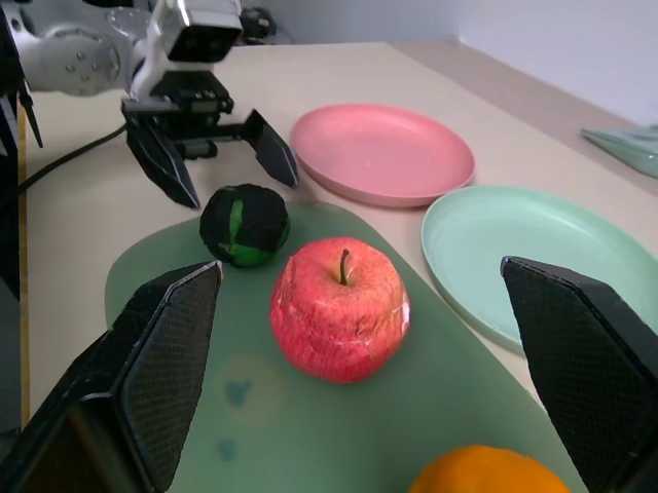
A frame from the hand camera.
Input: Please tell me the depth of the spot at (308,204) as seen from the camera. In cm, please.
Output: 36.2 cm
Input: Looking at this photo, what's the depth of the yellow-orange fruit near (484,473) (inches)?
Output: 6.2 in
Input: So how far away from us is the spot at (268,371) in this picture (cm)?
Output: 23.9 cm
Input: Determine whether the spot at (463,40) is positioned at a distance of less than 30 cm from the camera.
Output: no
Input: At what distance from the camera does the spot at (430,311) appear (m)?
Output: 0.284 m
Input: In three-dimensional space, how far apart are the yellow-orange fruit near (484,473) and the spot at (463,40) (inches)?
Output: 33.6 in
